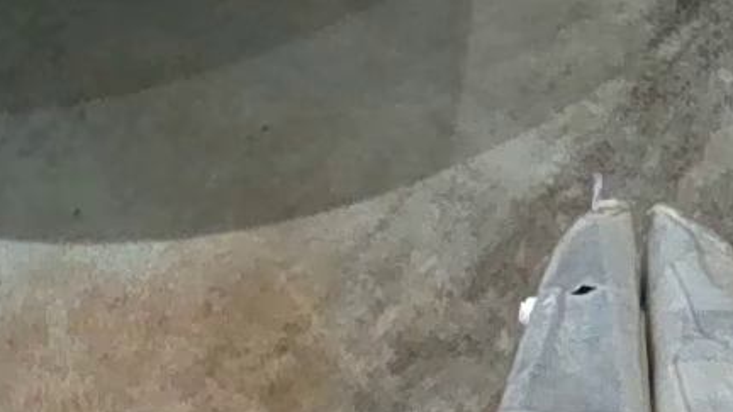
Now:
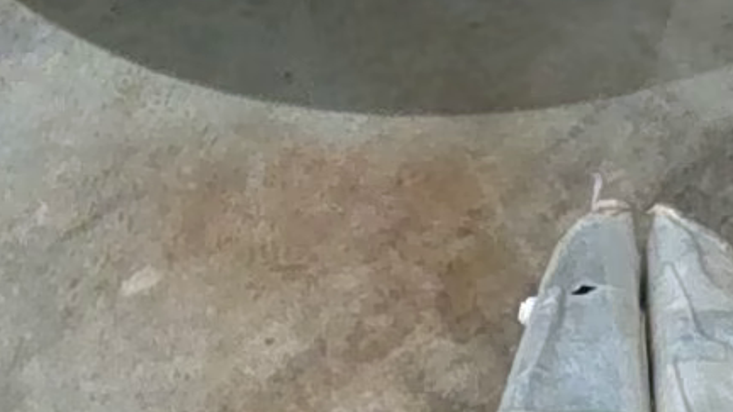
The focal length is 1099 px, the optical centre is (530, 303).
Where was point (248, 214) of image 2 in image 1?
[55, 367]
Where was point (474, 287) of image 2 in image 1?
[299, 406]
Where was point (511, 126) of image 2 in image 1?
[316, 229]
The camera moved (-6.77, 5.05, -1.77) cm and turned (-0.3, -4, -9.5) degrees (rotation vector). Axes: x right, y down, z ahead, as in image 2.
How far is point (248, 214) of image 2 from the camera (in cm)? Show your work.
In image 1: (55, 367)
Lens distortion: small
With the camera's turn undone = (55, 367) rotated by (0.3, 4, 9.5) degrees = (140, 289)
Disparity in x = 140 - 248 = -108 px
Pixels from centre = 140 - 530 = -390 px
Depth = (focal length * move right - pixels from centre * move ahead) / disparity = (1099 * (-6.77) - (-390) * (-1.77)) / (-108) = (-7440.23 - 690.3) / (-108) = -8130.53 / (-108) = 75.3 cm
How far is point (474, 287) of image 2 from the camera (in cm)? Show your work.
In image 1: (299, 406)
Lens distortion: small
With the camera's turn undone = (299, 406) rotated by (0.3, 4, 9.5) degrees = (365, 366)
Disparity in x = 365 - 474 = -109 px
Pixels from centre = 365 - 530 = -165 px
Depth = (focal length * move right - pixels from centre * move ahead) / disparity = (1099 * (-6.77) - (-165) * (-1.77)) / (-109) = (-7440.23 - 292.05) / (-109) = -7732.28 / (-109) = 70.9 cm
